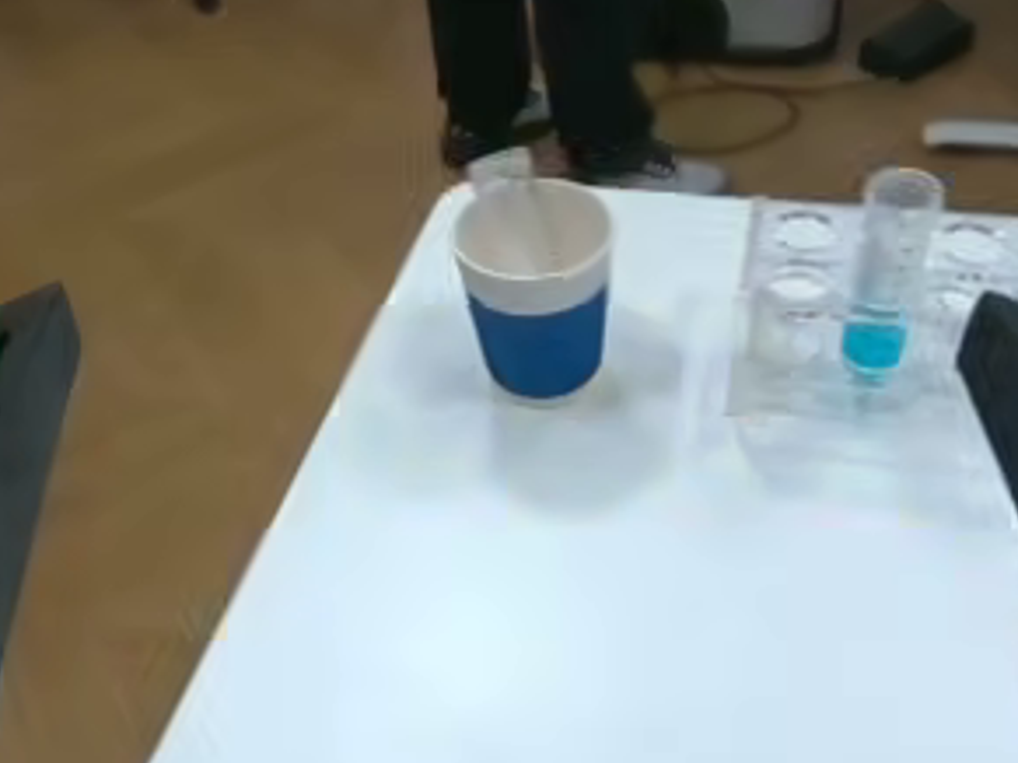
| the blue-and-white paper cup width (real) | 2.5 inches |
| the blue-and-white paper cup estimated length | 4.1 inches |
| depth reading for the blue-and-white paper cup | 21.4 inches |
